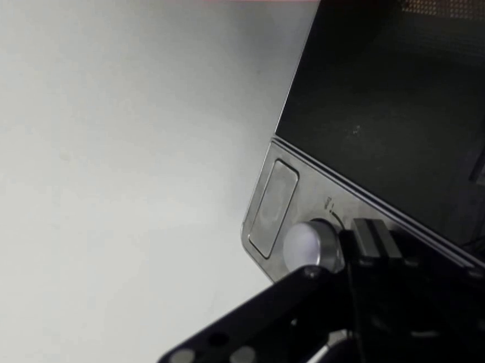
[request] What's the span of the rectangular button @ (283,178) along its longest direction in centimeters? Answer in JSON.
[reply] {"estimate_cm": 5.8}
